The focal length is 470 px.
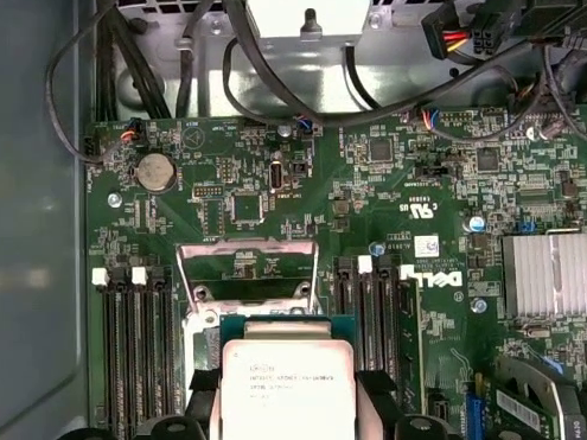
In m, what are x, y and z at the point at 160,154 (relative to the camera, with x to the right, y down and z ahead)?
(-0.071, -0.035, 0.247)

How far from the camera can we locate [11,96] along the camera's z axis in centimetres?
17.9

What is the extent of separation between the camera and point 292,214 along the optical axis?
25.6cm

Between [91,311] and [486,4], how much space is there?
0.766ft

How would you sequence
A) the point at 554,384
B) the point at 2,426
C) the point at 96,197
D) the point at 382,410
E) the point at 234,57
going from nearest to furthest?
the point at 382,410
the point at 2,426
the point at 554,384
the point at 96,197
the point at 234,57

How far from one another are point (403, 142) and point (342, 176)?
3.9 cm

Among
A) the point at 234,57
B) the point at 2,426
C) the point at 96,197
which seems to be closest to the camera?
the point at 2,426

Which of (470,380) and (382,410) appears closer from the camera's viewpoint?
(382,410)

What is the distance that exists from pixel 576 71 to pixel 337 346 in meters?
0.216

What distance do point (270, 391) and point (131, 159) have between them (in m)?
0.158

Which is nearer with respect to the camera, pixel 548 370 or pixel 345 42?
pixel 345 42

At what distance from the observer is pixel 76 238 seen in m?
0.242

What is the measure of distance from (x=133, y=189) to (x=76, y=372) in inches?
3.96

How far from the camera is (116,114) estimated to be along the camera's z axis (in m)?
0.265

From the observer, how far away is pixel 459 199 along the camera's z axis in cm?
26.1

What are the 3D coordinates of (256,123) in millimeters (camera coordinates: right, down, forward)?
(-20, -53, 256)

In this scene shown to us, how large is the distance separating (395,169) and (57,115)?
0.175 metres

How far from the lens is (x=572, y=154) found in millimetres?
265

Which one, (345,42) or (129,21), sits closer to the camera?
(345,42)

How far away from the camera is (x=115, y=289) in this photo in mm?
240

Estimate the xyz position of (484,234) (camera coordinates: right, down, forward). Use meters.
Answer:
(0.101, 0.007, 0.257)

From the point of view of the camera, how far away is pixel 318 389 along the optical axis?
148 millimetres

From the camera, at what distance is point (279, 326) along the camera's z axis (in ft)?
0.504
